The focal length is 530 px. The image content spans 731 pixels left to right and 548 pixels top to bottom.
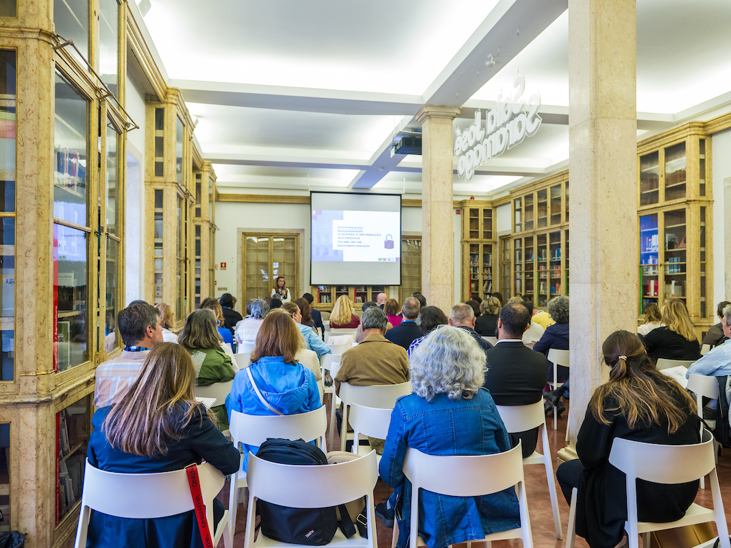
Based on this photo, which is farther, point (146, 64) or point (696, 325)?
point (696, 325)

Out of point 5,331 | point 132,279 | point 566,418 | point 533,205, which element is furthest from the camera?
point 533,205

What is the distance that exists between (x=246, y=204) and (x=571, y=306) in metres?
10.5

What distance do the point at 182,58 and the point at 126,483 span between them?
614 cm

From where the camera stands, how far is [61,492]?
8.81ft

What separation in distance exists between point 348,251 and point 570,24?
29.9 ft

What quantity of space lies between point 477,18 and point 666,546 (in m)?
5.14

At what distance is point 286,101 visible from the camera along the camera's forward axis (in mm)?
7001

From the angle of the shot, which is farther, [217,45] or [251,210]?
[251,210]

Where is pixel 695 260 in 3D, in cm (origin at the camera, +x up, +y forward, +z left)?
(19, 731, -461)

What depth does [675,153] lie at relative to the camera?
300 inches

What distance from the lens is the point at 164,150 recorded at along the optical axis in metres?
6.46

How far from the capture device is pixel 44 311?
2.50 m

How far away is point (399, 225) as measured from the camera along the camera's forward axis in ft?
42.5

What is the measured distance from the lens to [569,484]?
2399 millimetres

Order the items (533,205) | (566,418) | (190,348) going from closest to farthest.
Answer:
(190,348) < (566,418) < (533,205)

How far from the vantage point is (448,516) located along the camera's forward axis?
193 cm

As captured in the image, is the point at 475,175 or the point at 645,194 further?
the point at 475,175

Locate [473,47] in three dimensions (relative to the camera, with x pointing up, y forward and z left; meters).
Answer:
(2.35, 5.51, -1.13)

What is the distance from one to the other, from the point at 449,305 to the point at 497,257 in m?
7.14

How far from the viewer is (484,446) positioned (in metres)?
1.98

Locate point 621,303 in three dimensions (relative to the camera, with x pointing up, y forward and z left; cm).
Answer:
(-20, 358, -174)

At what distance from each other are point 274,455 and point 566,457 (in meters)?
2.56
